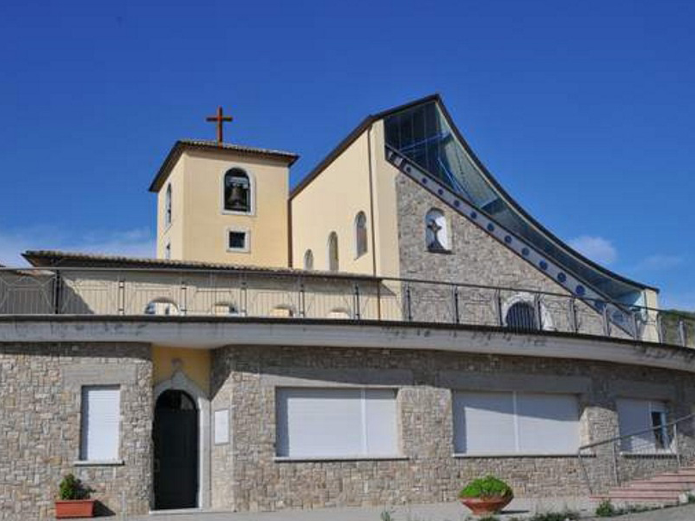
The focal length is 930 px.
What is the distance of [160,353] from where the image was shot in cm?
2017

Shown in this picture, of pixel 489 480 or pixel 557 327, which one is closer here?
pixel 489 480

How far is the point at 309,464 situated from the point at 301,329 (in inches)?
115

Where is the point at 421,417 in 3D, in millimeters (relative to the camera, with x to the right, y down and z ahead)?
(1667, 3560, 21074)

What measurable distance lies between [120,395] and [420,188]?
11574 millimetres

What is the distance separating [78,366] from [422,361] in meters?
7.66

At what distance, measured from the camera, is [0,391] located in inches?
736

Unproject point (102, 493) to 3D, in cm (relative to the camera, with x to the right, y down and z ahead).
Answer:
(-493, 471, 1859)

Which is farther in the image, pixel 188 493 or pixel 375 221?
pixel 375 221

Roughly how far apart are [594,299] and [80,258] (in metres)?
13.1

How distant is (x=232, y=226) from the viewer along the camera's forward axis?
31.9m

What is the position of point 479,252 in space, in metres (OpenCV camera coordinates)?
(3.89, -0.24, 27.41)

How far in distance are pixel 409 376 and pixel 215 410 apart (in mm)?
4436

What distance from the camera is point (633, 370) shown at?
24986mm

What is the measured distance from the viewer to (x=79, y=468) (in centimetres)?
1865

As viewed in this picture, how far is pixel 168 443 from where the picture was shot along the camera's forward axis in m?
20.1

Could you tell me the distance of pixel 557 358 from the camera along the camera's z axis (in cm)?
2335

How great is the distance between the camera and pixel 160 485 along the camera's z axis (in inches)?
784

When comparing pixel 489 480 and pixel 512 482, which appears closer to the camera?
pixel 489 480

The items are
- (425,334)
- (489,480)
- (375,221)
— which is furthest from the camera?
(375,221)

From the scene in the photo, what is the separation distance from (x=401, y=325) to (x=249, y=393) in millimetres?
3629

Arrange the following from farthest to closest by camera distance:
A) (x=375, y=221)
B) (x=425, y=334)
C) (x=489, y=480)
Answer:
1. (x=375, y=221)
2. (x=425, y=334)
3. (x=489, y=480)

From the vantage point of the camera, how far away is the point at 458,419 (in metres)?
21.7
